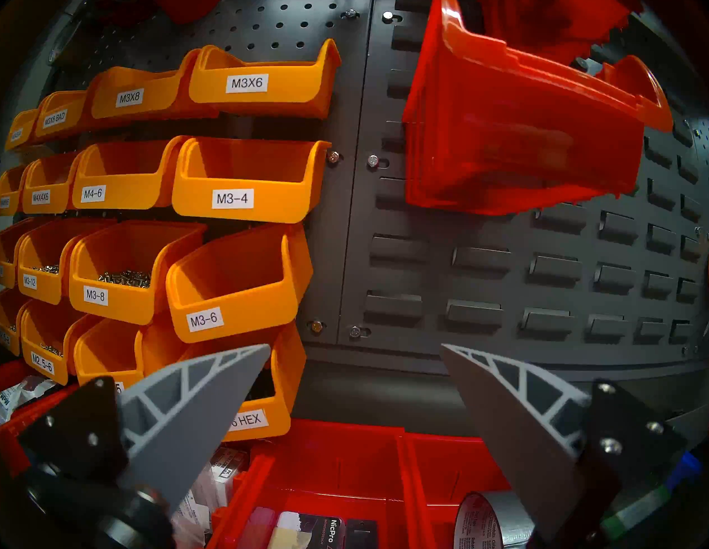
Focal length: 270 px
Give me the range from the camera to the surface at column 477, row 380. Tell me briefly.
Answer: About 8.6 centimetres.
How far away does the surface at column 185, row 214 sit from the point where this was shot? Answer in a sentence.
Answer: It's 16.3 centimetres away.
How far does the surface at column 554, row 228 lie from the point of view of this shot? Tell me briefly.
Answer: Around 23.1 centimetres.
Distance of the surface at column 188, row 514 from camera < 10 centimetres?
Answer: no
